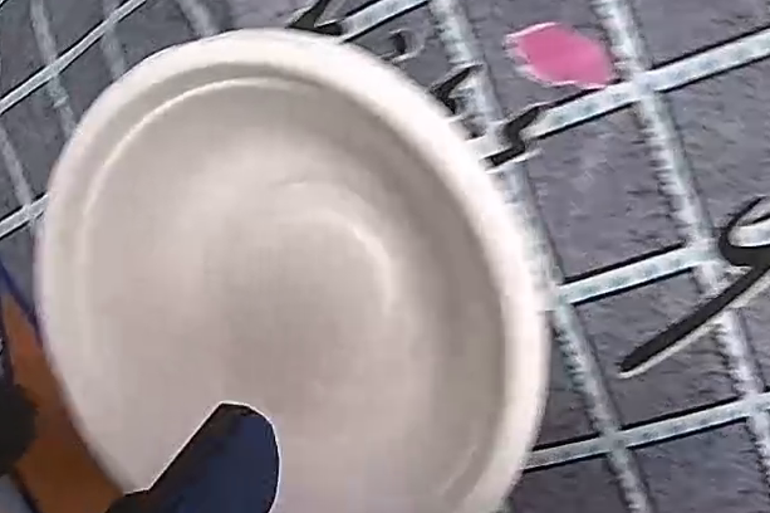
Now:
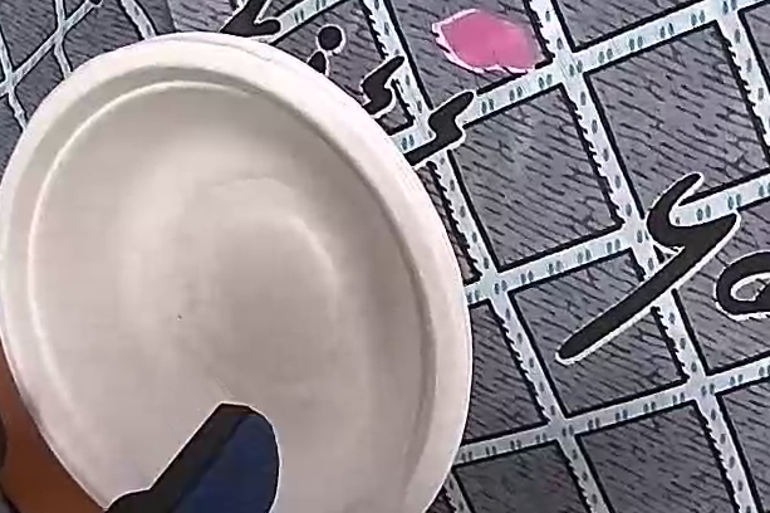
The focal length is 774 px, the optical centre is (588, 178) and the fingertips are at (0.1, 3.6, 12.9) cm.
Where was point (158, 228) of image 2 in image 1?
[212, 226]
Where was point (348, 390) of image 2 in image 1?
[404, 395]
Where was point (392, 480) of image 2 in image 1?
[449, 487]
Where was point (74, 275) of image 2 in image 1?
[125, 271]
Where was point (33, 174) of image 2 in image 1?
[88, 165]
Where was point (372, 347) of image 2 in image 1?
[432, 354]
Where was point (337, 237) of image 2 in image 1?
[401, 242]
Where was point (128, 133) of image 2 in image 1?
[192, 129]
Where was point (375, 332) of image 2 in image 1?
[437, 339]
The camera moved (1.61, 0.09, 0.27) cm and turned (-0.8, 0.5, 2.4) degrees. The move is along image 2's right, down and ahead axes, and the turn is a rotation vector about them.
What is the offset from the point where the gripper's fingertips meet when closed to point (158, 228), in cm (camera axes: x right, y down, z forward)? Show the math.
Same point in image 1: (212, 226)
Lens distortion: too large to triangulate
Depth by eye ≈ 20.4 cm
Right of the camera ≈ -12.8 cm
Down from the camera ≈ 1.5 cm
Offset = (right, down, depth) − fingertips = (-12.8, 1.5, 20.4) − (0.1, 3.6, 12.9) = (-12.9, -2.1, 7.5) cm
Is that point where the fingertips would close? no
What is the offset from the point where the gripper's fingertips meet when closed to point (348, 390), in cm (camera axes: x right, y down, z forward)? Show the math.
Same point in image 1: (404, 395)
Lens distortion: too large to triangulate
Depth by eye ≈ 20.3 cm
Right of the camera ≈ -6.7 cm
Down from the camera ≈ 5.9 cm
Offset = (right, down, depth) − fingertips = (-6.7, 5.9, 20.3) − (0.1, 3.6, 12.9) = (-6.8, 2.3, 7.4) cm
Is that point where the fingertips would close? no
